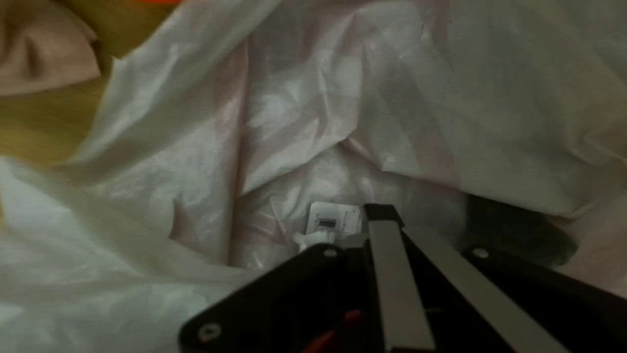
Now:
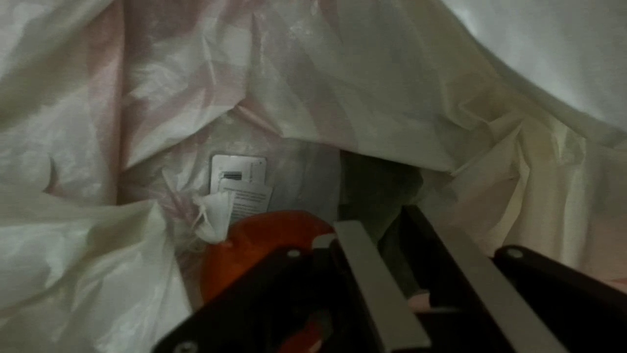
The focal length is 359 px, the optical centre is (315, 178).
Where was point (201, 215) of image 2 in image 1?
hidden
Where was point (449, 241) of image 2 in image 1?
on the gripper
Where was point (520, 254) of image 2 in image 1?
on the gripper
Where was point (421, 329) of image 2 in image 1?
on the gripper
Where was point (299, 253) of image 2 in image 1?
on the gripper
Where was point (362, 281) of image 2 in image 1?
on the gripper
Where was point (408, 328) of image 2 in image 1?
on the gripper
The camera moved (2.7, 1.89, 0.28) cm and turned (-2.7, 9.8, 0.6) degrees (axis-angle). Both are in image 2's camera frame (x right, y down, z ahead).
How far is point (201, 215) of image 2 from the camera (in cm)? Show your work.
In image 1: hidden, so can't triangulate
Depth ≈ 20.9 cm
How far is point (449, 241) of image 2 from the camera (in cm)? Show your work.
In image 1: it moves with the camera, so can't triangulate
Depth ≈ 12.9 cm
